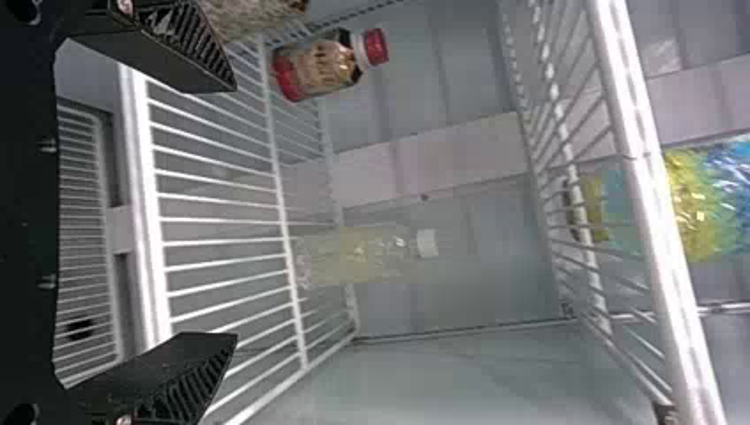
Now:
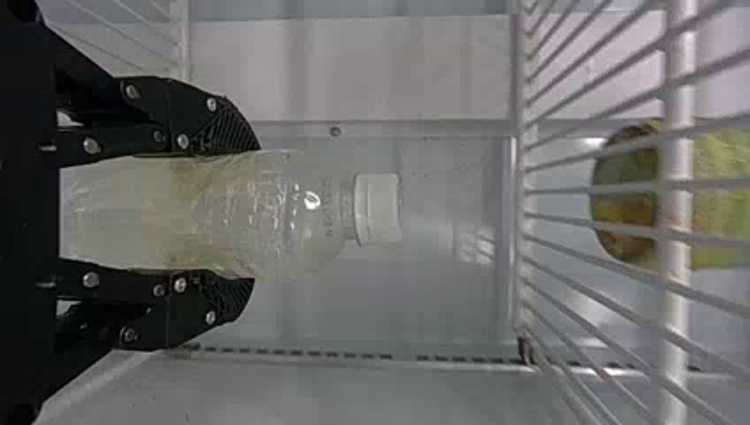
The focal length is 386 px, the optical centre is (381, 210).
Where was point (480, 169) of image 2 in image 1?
[519, 203]
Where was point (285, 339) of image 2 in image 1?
[417, 330]
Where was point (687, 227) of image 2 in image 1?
[585, 222]
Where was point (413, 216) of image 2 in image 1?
[482, 241]
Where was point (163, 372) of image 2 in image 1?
[357, 350]
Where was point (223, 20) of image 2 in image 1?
[349, 148]
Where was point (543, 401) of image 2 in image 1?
[577, 332]
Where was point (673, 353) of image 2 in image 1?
[593, 275]
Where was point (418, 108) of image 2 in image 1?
[472, 176]
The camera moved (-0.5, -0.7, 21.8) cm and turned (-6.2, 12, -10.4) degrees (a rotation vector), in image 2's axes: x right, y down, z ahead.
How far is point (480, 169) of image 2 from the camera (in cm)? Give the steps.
Match in image 1: (519, 203)
Lens distortion: small
Without the rotation = (519, 203) rotated by (6.2, -12, 10.4) degrees = (437, 179)
Parallax in x = 437 − 480 = -43 px
Pixels from centre = 437 − 381 = 56 px
Depth = (focal length × move right − pixels from centre × move ahead) / parallax = (386 × (-0.5) − 56 × 21.8) / (-43) = (-193 − 1220.8) / (-43) = -1413.8 / (-43) = 32.9 cm
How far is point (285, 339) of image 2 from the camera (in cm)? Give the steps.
Match in image 1: (417, 330)
Lens distortion: small
Without the rotation = (417, 330) rotated by (6.2, -12, 10.4) degrees = (318, 283)
Parallax in y = 283 − 339 = -56 px
Pixels from centre = 283 − 210 = 73 px
Depth = (focal length × move down − pixels from centre × move ahead) / parallax = (386 × (-0.7) − 73 × 21.8) / (-56) = (-270.2 − 1591.4) / (-56) = -1861.6 / (-56) = 33.2 cm
